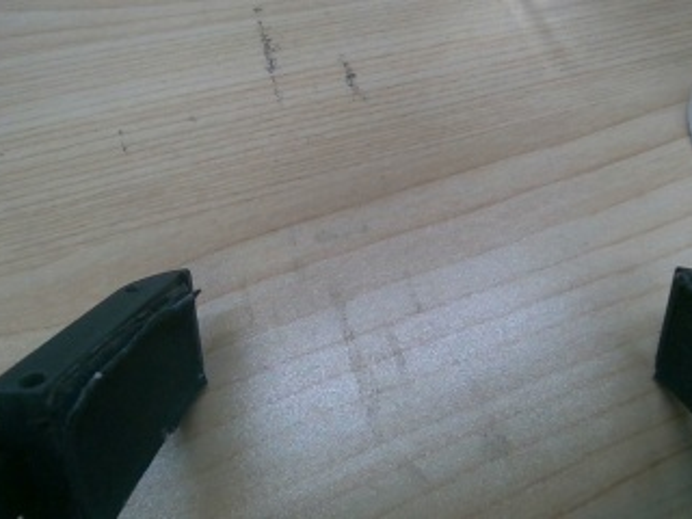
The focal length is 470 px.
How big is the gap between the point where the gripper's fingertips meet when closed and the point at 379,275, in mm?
12

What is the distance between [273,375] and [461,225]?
55mm

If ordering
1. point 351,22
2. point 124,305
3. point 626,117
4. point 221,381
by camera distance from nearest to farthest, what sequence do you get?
point 124,305
point 221,381
point 626,117
point 351,22

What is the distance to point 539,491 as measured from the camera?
0.085m

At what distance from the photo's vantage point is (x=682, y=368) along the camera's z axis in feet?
0.250

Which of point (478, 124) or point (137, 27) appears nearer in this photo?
point (478, 124)

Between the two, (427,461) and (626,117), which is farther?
(626,117)

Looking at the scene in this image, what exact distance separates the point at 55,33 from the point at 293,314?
0.392ft

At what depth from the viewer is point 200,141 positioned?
0.126m

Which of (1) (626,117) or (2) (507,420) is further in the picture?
(1) (626,117)

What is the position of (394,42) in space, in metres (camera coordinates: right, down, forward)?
(0.015, -0.065, 0.139)

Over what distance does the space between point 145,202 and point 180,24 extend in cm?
6.4

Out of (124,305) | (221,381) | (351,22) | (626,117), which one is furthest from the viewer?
(351,22)

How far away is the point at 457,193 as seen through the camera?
0.114m

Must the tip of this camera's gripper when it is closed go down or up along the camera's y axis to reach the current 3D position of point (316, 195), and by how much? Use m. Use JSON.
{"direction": "up", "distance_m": 0.022}

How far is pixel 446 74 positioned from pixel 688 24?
7.9 cm

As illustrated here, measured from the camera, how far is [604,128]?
0.121m

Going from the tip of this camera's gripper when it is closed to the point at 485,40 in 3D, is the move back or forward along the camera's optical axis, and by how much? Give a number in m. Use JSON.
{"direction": "forward", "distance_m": 0.026}

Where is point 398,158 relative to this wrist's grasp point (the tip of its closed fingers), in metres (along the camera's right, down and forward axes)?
(-0.004, -0.032, 0.008)

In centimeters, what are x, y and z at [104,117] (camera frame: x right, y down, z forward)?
(-6.5, -3.9, 13.1)

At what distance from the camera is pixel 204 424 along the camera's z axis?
3.71 inches

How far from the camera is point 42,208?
0.392ft

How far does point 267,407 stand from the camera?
0.311 ft

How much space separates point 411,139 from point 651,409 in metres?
0.083

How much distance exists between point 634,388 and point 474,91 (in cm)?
8.5

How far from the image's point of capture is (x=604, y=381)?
92 millimetres

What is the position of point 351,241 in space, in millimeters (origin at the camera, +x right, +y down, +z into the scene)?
(2, -4, 110)
